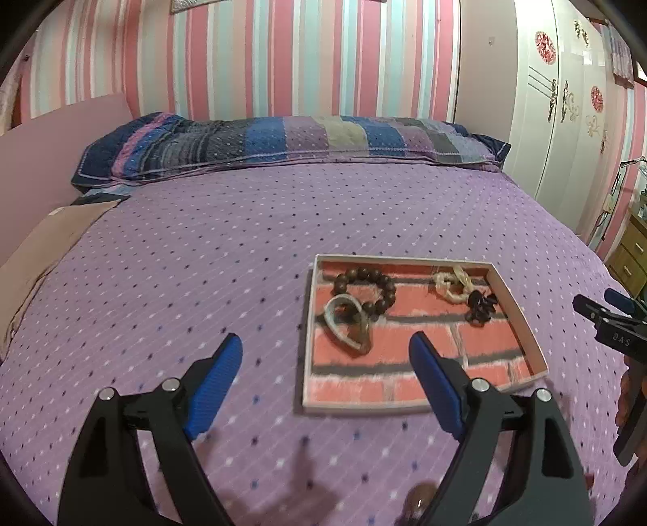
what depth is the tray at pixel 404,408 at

22 centimetres

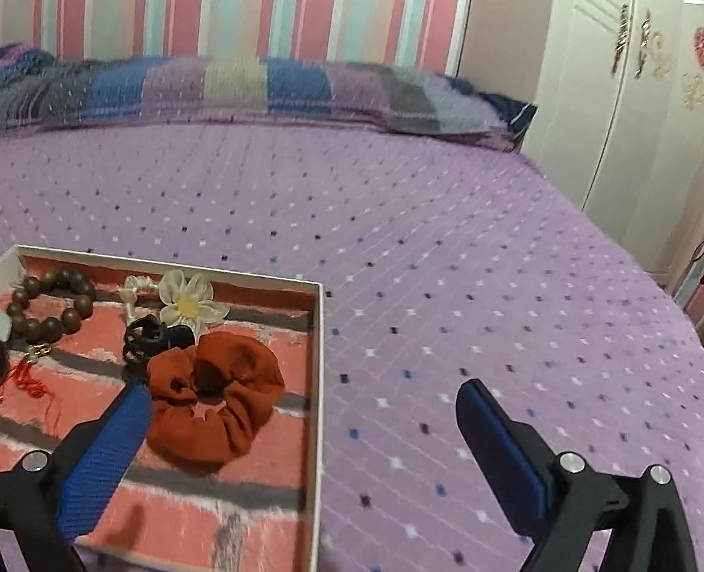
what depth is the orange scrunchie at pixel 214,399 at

23 centimetres

